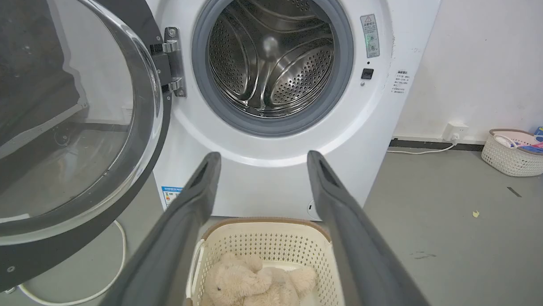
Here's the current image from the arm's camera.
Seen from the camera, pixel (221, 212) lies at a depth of 66 centimetres.
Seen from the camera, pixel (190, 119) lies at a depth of 51 centimetres.
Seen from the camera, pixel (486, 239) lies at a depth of 69 centimetres.
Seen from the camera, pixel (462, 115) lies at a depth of 106 centimetres.
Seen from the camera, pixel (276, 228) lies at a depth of 53 centimetres.
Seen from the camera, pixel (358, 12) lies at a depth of 39 centimetres.
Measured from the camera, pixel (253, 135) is 54 centimetres away.
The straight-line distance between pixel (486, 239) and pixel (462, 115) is 65 centimetres.
